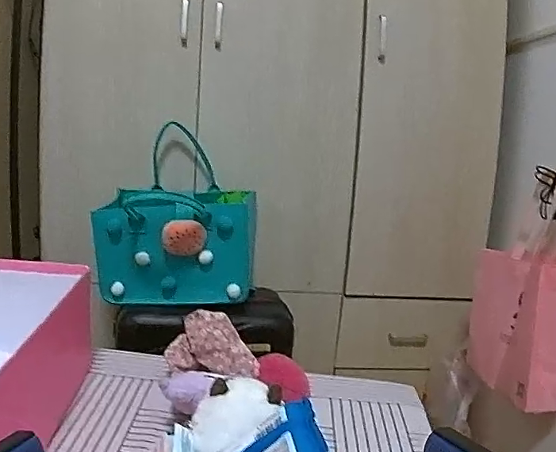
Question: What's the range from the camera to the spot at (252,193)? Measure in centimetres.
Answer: Approx. 121.6 centimetres

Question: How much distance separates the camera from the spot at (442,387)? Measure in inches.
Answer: Approx. 51.8 inches

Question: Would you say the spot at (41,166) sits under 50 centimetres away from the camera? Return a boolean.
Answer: False

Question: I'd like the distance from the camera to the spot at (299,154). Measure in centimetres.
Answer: Approx. 126.3 centimetres

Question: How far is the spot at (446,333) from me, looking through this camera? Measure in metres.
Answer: Approx. 1.389 metres

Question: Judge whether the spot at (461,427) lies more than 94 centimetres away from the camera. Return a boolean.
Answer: True

